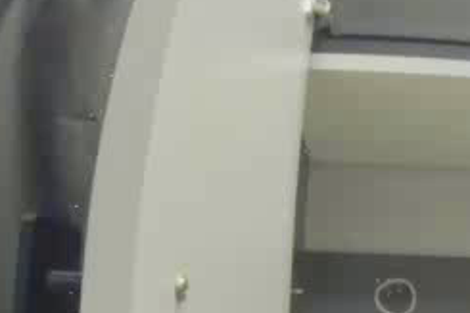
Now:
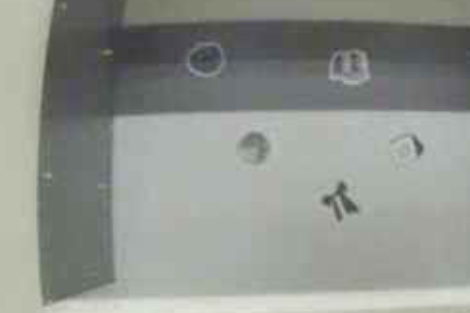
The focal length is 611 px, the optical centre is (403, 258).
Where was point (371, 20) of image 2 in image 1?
out of view
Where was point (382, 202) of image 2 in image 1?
out of view
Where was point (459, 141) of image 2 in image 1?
out of view
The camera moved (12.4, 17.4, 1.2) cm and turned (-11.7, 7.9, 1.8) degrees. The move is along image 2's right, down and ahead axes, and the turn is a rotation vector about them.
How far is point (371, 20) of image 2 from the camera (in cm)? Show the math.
In image 1: out of view, so can't triangulate
Estimated depth ≈ 68.4 cm
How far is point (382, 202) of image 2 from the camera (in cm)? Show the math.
In image 1: out of view, so can't triangulate
Estimated depth ≈ 71.4 cm
